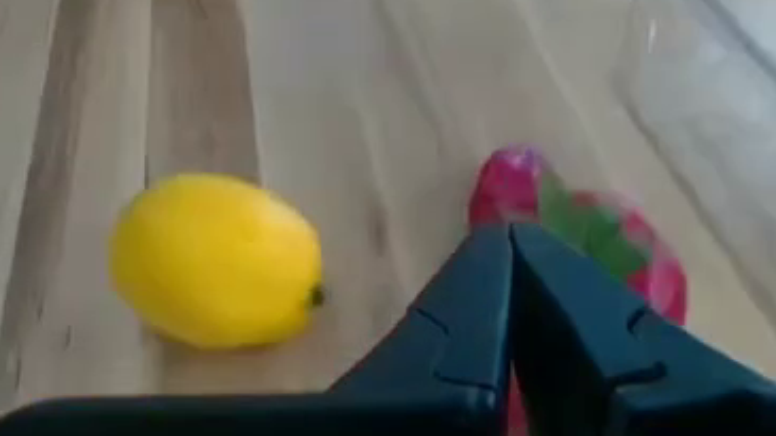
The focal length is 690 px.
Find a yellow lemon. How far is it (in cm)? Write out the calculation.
Position in the image: (215, 254)
Opposite edges: (111, 261), (319, 261)
Size in the image = 319 − 111 = 208 px
Real size ≈ 6.1 cm
Distance from the camera = focal length × real size / size in the image = 690 × 6.1 / 208 = 20.2 cm
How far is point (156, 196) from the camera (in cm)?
21.1
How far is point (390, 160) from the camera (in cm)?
28.0
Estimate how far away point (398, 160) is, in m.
0.280
